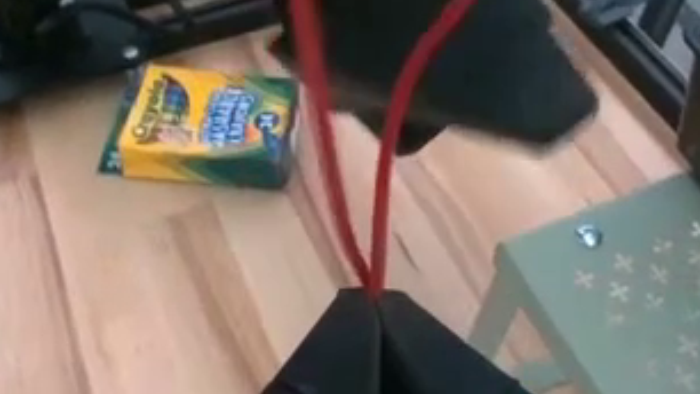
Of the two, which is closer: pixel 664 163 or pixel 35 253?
pixel 35 253

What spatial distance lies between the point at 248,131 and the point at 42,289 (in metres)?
0.147

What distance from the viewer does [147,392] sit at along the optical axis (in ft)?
1.212

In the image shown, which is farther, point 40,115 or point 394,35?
point 40,115

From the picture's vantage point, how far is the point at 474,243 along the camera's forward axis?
0.431 m

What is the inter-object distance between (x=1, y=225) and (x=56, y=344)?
8.9 centimetres

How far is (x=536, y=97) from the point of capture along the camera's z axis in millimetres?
109

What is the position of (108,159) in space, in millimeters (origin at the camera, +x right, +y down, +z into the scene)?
(-150, -23, 453)

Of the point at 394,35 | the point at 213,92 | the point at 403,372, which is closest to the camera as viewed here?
the point at 403,372

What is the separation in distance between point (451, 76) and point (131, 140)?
1.138 feet

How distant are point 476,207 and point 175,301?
185 mm

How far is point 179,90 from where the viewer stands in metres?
0.459

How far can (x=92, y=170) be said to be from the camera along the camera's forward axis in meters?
0.450

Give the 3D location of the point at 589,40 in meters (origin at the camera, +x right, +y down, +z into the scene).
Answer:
(0.170, -0.112, 0.535)

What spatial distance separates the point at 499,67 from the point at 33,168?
1.315ft

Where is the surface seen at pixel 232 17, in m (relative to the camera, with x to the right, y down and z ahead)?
(-0.084, -0.127, 0.518)

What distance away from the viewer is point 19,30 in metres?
0.457

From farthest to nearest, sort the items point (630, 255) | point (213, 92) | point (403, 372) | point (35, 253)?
point (213, 92), point (35, 253), point (630, 255), point (403, 372)

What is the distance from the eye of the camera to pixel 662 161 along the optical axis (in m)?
0.475

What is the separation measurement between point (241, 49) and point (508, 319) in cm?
31.9

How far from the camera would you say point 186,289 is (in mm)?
405

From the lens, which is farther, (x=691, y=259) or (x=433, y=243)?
(x=433, y=243)

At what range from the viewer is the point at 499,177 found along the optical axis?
1.517 feet
